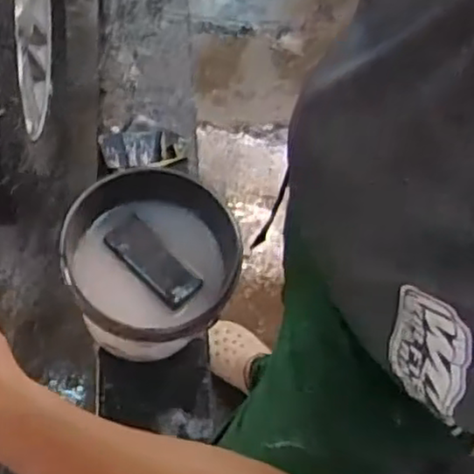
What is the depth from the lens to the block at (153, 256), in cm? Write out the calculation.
Edge pixels: (116, 225), (190, 299)
Actual size parallel to the image plane ≈ 14.5 cm
Apparent size = √((190 - 116)² + (299 - 225)²) = 105 px
Focal length ≈ 680 px
Distance from the camera = focal length · actual size / apparent size = 680 · 14.5 / 105 = 93.9 cm
